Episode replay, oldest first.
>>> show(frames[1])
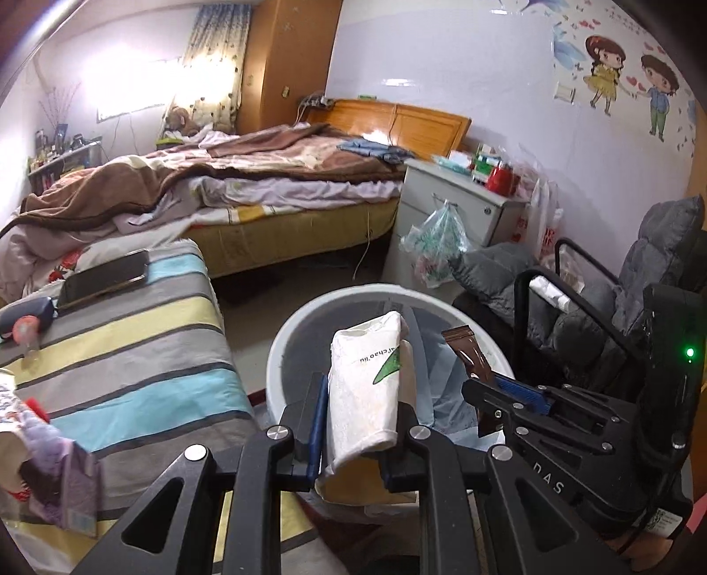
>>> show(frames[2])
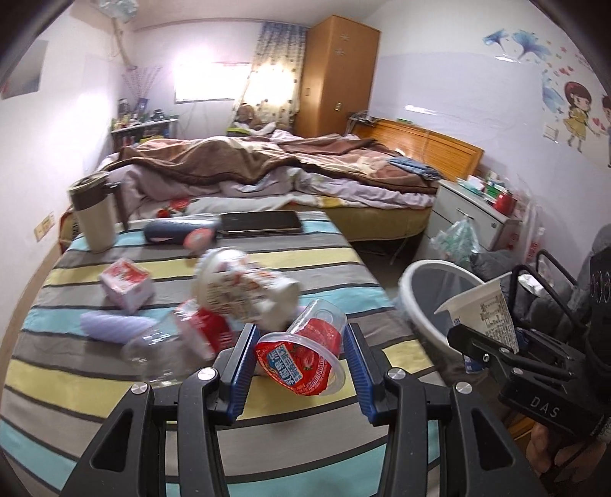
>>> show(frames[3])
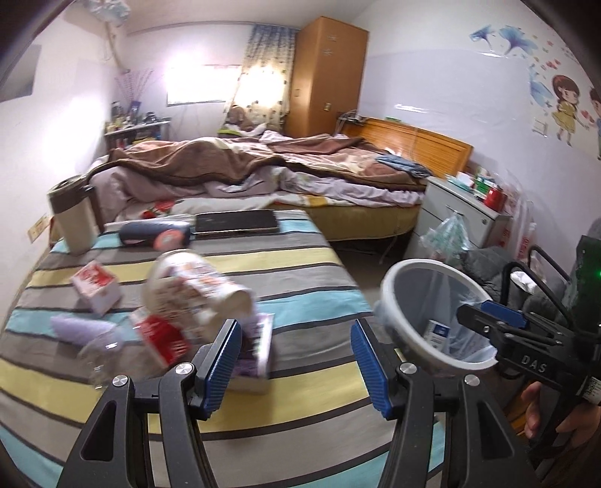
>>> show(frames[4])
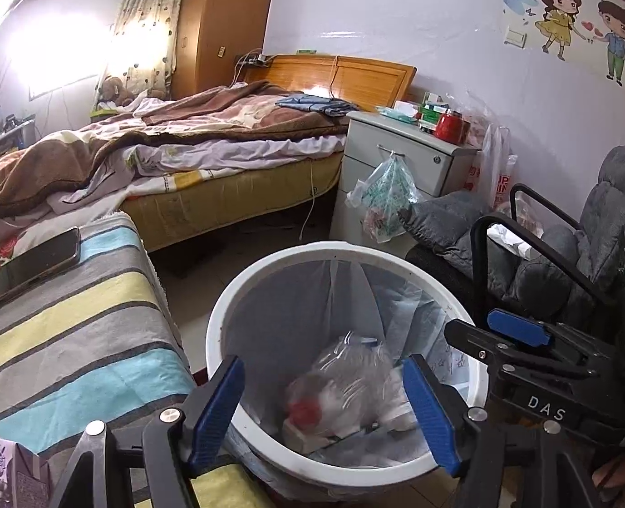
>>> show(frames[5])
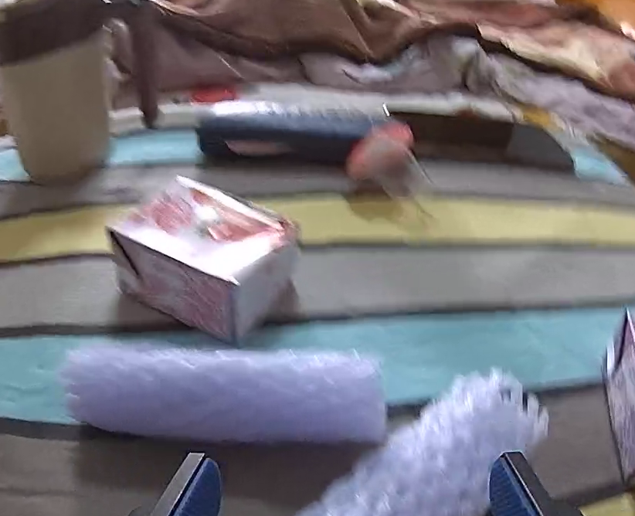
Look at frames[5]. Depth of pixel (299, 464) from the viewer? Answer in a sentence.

Pixel (299, 464) is at a depth of 0.153 m.

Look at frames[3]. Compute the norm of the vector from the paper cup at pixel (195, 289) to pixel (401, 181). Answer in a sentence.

The direct distance between the paper cup at pixel (195, 289) and pixel (401, 181) works out to 1.144 m.

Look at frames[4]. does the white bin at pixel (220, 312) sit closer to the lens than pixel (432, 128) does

yep

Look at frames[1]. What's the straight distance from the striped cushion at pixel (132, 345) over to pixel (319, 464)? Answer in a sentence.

The distance from the striped cushion at pixel (132, 345) to pixel (319, 464) is 0.239 m.

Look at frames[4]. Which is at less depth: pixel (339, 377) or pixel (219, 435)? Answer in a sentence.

For pixel (339, 377) versus pixel (219, 435), closer to the camera is pixel (219, 435).

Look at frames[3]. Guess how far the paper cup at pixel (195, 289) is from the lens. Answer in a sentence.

The camera sees the paper cup at pixel (195, 289) at a depth of 0.146 m.

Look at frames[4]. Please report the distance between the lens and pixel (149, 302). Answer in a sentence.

The image puts pixel (149, 302) at a depth of 0.224 m.

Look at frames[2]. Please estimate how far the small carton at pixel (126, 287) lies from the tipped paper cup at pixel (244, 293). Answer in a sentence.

The small carton at pixel (126, 287) and the tipped paper cup at pixel (244, 293) sit about 0.178 m from each other.

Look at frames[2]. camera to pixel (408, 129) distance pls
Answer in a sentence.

The camera depth at pixel (408, 129) is 1.468 m.

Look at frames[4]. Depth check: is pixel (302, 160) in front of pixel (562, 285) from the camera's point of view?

nope

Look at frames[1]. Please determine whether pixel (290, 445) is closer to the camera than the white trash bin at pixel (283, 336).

yep

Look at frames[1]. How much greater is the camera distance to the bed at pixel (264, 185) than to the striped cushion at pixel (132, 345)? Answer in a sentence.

The front-to-back separation from the striped cushion at pixel (132, 345) back to the bed at pixel (264, 185) is 0.593 m.

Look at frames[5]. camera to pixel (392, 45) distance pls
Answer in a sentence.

The z-distance from the camera to pixel (392, 45) is 0.817 m.

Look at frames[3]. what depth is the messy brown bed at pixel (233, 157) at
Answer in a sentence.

The estimated depth of the messy brown bed at pixel (233, 157) from the camera is 0.928 m.

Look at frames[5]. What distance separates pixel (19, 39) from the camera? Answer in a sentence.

Pixel (19, 39) sits 0.228 m from the camera.

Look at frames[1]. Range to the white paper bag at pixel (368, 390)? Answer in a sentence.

Seen from the camera, the white paper bag at pixel (368, 390) lies at a depth of 0.090 m.

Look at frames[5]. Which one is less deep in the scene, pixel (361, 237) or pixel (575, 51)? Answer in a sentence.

Depth-wise, of pixel (361, 237) and pixel (575, 51), the nearer is pixel (361, 237).

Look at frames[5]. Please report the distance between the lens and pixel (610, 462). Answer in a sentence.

The distance from the camera to pixel (610, 462) is 0.155 m.

